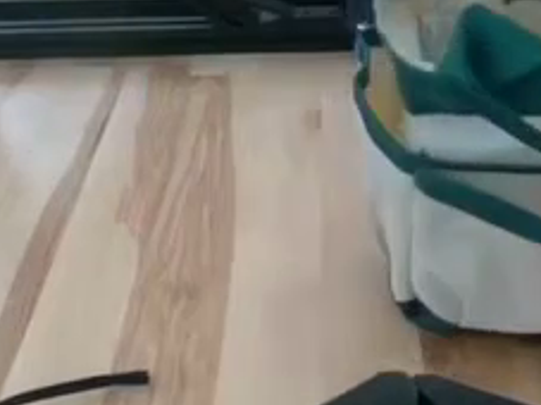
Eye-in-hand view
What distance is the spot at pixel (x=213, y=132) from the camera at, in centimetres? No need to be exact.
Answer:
48
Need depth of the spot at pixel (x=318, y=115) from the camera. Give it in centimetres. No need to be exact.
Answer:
49
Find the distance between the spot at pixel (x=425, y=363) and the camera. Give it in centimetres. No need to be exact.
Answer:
32
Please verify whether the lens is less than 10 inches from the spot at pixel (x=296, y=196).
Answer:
no
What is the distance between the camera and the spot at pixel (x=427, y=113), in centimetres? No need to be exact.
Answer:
24
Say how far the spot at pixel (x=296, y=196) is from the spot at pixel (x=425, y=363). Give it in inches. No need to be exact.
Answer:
5
